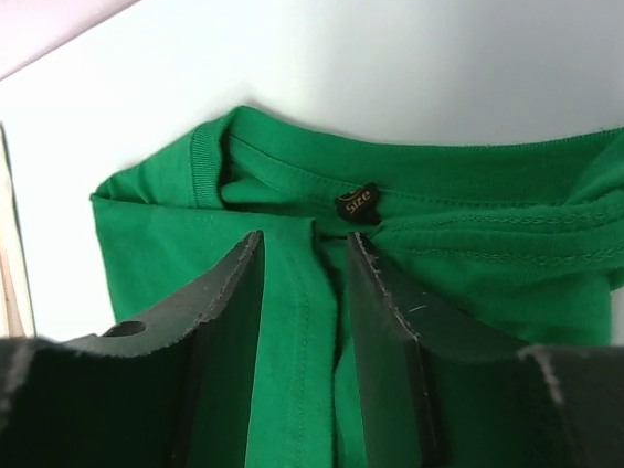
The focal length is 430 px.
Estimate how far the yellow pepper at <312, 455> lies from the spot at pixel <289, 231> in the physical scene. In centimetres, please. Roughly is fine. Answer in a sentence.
I can't find the yellow pepper in this picture.
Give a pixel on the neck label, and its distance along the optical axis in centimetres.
<359, 203>, 14 cm
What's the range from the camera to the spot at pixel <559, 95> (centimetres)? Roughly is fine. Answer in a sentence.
That's 12 cm.
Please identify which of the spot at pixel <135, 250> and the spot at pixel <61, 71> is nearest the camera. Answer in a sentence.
The spot at pixel <135, 250> is nearer the lens.
